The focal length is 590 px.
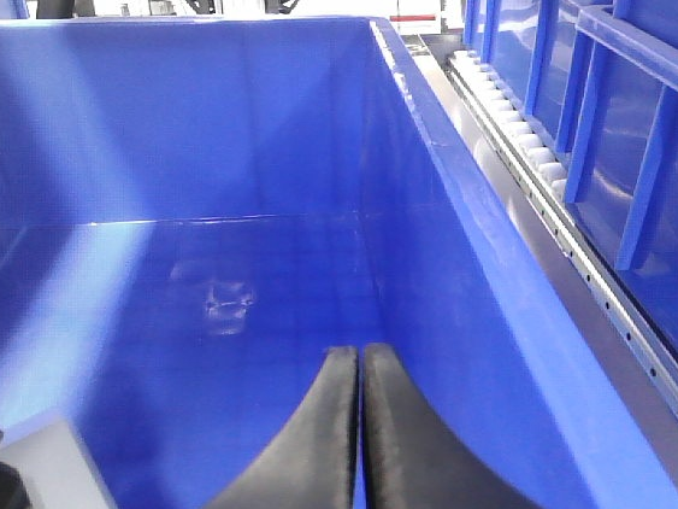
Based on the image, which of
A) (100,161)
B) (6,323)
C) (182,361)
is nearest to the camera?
(182,361)

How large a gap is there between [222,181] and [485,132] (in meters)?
0.354

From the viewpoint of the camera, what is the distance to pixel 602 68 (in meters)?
0.468

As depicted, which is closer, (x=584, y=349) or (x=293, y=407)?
(x=584, y=349)

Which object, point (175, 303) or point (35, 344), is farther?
point (175, 303)

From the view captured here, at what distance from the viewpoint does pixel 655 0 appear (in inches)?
15.33

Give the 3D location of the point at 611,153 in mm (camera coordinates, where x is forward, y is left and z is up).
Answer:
(470, -215, 80)

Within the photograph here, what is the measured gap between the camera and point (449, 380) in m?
0.245

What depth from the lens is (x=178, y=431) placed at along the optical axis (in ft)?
1.131

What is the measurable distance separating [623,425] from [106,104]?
44.0cm

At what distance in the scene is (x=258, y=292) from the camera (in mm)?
448

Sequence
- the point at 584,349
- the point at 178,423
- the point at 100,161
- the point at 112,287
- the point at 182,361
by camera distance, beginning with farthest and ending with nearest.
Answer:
the point at 100,161 → the point at 112,287 → the point at 182,361 → the point at 178,423 → the point at 584,349

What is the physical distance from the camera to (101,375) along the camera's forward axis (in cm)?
38.1

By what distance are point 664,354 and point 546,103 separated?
0.345m

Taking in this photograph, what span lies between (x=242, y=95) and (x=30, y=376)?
0.817 ft

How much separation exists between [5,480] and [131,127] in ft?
1.069

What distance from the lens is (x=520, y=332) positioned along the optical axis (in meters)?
0.171

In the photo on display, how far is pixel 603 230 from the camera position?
1.597 feet

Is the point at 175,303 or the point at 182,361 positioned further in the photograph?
the point at 175,303

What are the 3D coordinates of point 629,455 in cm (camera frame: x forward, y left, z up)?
(13.5, -6.5, -4.5)

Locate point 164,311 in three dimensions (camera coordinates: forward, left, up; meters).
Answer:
(0.431, 0.124, -0.041)

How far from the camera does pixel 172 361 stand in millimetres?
391

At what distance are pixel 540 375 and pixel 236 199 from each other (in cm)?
40.1
